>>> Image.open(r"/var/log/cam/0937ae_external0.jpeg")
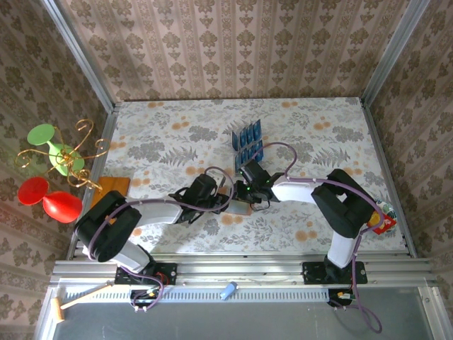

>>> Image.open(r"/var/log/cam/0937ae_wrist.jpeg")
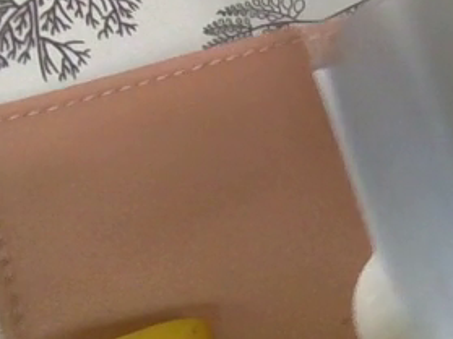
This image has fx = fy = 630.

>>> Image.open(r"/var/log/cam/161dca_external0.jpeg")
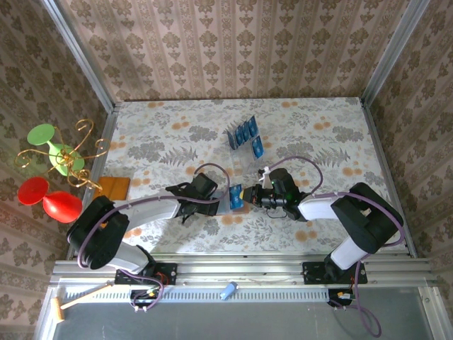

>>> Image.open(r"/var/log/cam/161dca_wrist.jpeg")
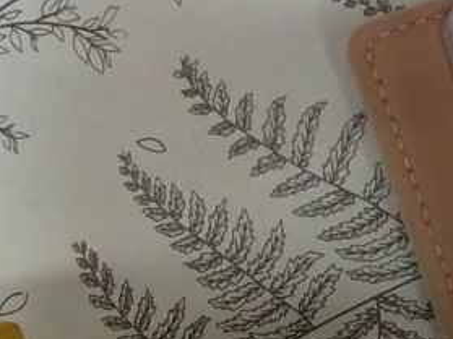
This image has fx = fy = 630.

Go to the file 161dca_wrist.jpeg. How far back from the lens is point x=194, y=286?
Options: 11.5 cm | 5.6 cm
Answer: 11.5 cm
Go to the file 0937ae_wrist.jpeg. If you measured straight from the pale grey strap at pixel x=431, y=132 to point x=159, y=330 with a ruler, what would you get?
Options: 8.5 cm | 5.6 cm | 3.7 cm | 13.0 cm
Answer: 5.6 cm
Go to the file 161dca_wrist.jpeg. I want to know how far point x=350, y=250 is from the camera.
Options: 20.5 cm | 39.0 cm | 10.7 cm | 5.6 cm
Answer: 10.7 cm
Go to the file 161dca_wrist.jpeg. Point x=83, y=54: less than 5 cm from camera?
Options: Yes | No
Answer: No
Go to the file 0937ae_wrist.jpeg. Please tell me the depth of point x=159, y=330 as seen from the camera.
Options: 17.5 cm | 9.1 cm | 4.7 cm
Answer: 9.1 cm
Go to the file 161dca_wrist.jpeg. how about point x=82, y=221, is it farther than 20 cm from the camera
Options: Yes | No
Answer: No
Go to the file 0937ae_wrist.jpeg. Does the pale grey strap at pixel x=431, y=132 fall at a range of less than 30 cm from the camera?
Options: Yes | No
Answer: Yes
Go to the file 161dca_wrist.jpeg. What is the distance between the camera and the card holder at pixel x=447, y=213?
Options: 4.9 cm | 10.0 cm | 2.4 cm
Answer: 10.0 cm
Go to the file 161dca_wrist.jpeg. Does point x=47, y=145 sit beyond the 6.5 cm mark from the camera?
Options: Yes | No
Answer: Yes
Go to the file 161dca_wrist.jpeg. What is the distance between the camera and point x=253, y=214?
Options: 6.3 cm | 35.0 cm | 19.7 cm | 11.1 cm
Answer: 11.1 cm
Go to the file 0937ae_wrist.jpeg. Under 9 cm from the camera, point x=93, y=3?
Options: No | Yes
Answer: No
